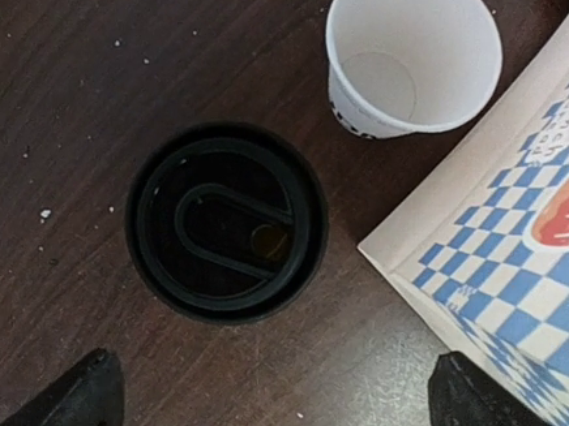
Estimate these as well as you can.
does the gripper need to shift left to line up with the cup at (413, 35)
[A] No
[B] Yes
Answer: A
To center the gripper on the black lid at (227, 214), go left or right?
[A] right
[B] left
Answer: B
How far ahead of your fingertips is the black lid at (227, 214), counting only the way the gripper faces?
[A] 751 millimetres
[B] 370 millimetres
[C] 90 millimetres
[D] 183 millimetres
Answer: C
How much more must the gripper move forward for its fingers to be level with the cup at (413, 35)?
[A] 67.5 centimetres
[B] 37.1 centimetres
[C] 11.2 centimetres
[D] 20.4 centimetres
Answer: D
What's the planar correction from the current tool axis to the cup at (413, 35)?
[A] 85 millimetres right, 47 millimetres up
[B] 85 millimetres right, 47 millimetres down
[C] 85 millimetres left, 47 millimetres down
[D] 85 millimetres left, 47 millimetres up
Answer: A
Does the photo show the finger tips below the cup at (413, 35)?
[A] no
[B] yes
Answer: B
